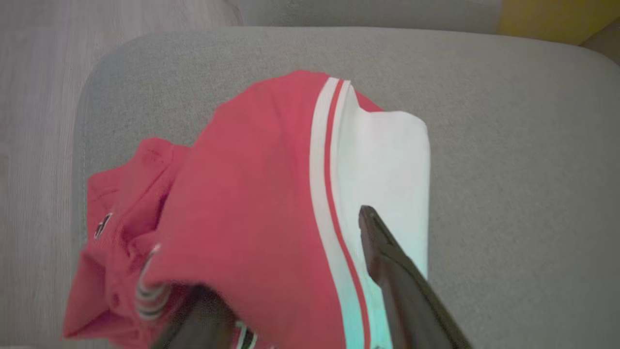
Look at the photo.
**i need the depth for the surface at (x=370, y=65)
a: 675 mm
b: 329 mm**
b

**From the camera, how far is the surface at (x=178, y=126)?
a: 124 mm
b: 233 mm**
b

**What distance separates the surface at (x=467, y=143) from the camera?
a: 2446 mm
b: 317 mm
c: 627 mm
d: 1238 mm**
b

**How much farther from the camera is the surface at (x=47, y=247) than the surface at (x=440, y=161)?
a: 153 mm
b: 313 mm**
a

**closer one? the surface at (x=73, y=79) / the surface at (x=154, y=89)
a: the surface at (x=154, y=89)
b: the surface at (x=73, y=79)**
a

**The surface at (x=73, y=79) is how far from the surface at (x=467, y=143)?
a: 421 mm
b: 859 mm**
b

